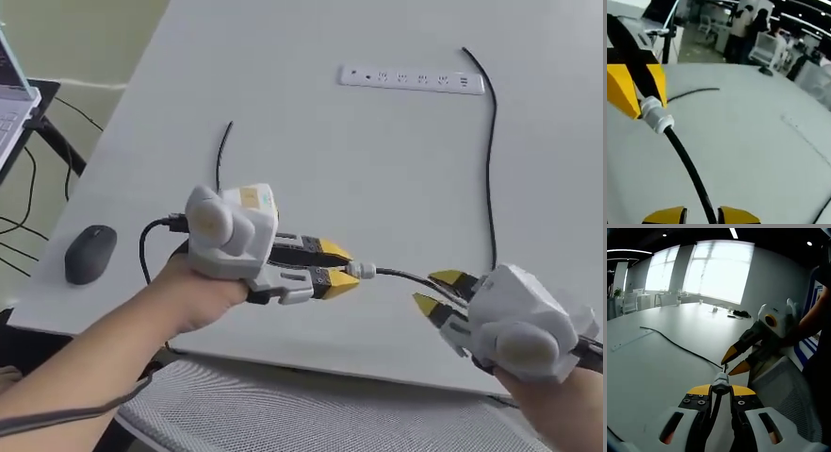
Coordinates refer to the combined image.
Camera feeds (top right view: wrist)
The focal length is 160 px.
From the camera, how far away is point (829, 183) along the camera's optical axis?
0.358 meters

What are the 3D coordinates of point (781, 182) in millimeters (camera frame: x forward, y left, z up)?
(316, -142, -150)

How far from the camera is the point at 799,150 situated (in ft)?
1.437

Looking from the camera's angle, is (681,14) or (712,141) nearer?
(712,141)

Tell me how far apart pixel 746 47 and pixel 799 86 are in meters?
2.402

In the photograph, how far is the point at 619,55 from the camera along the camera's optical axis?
0.112 m

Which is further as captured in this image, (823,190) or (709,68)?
(709,68)

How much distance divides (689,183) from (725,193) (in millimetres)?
66

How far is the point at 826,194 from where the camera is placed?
1.057ft

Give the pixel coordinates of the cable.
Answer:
(689, 169)

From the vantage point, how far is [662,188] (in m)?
0.226

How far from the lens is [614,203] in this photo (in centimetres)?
17.5

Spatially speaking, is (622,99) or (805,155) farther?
(805,155)

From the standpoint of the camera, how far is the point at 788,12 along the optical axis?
14.455 feet

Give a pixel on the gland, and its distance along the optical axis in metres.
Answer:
(655, 115), 0.109 metres

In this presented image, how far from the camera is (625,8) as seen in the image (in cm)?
13.1

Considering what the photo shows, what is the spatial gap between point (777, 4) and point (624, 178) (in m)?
6.299

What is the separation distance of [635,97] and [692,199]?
19.4 cm

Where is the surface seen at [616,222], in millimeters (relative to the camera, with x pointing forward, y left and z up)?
(153, 138, -153)
